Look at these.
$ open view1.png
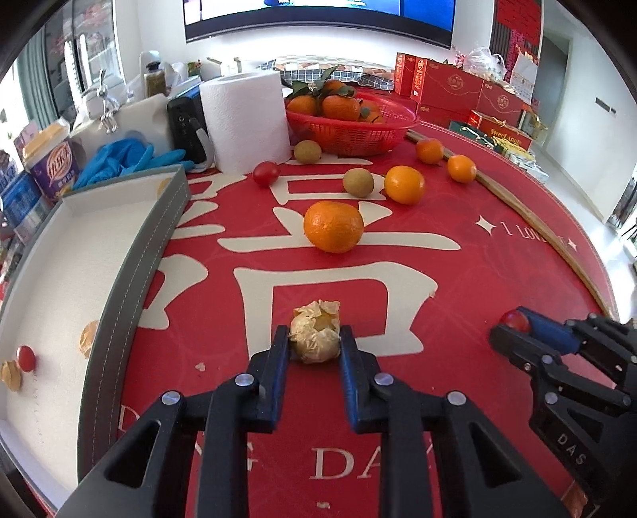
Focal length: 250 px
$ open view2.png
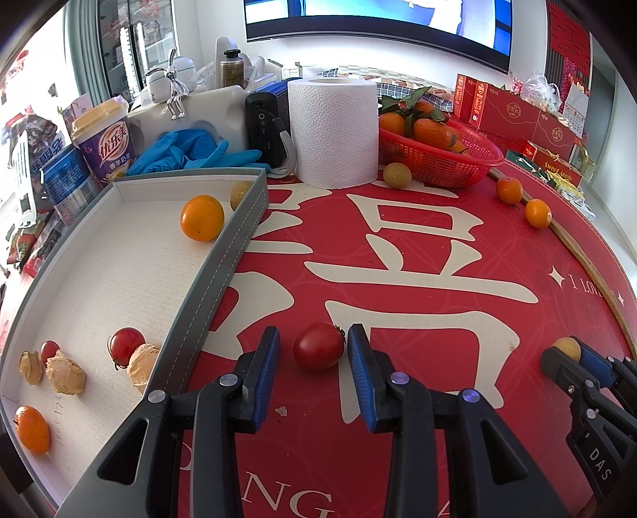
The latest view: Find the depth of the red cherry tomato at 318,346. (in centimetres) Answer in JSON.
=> {"value_cm": 10.9}
